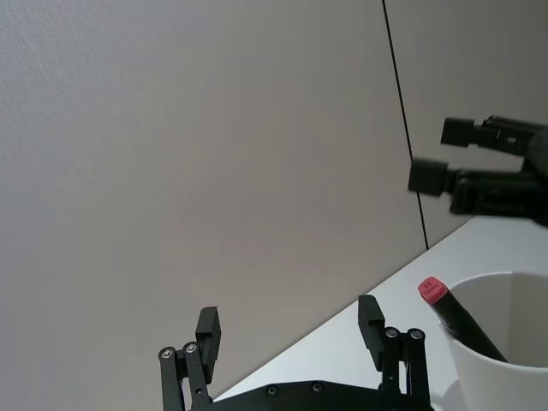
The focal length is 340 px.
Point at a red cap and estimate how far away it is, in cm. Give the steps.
Location: (432, 290)
Endpoints: (423, 298), (440, 281)
Span in pixels = √((440 − 423)² + (298 − 281)²) = 24 px
True span ≈ 1.4 cm
Depth = focal length × true span / span in pixels = 340 × 1.4 / 24 = 19.8 cm
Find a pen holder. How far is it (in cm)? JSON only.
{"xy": [505, 388], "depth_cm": 18.2}
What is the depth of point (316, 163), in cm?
39.3
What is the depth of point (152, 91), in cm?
29.8
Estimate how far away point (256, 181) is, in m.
0.36
